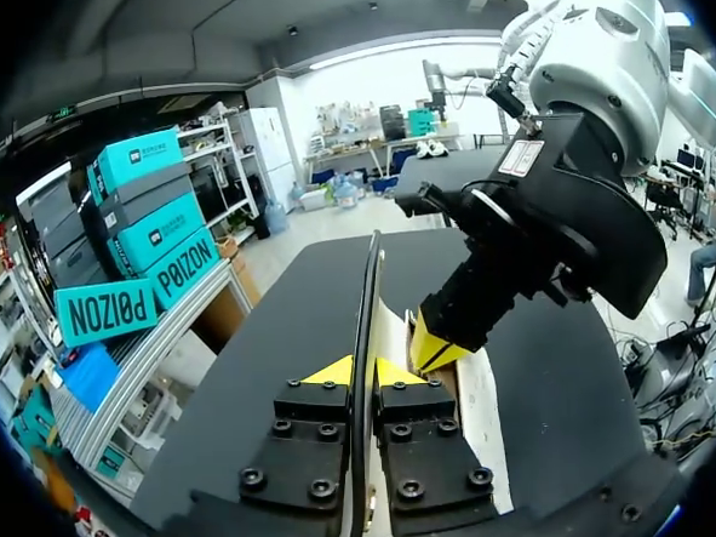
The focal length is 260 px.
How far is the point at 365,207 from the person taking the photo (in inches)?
147.98

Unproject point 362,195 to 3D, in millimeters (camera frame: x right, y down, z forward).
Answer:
(76, -1191, 4093)

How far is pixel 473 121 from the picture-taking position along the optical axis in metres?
3.522

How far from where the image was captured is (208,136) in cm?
281.2

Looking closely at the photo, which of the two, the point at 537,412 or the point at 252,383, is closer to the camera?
the point at 537,412

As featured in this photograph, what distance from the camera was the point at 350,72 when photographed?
3.814 meters

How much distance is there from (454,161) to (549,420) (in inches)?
64.03

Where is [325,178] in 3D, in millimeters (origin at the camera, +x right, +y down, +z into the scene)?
(-611, -1660, 4533)

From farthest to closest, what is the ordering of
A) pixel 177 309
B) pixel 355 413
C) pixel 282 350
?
1. pixel 177 309
2. pixel 282 350
3. pixel 355 413

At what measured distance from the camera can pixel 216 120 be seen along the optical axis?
9.192ft

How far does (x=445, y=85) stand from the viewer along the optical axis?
99.4cm

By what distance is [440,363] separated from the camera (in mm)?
177

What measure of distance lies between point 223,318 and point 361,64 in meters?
4.866

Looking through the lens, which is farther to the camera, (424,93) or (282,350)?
(424,93)

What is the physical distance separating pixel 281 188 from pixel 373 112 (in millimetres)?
2220

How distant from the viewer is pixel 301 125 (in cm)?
439.7

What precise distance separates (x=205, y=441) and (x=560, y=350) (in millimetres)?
551

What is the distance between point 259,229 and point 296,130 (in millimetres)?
2146

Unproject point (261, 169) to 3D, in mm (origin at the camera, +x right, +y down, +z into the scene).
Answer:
(-1539, -1567, 3644)

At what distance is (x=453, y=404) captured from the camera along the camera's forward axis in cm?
7.3

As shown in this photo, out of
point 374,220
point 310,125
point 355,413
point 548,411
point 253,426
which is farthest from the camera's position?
point 310,125

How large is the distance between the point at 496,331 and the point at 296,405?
36.5 centimetres
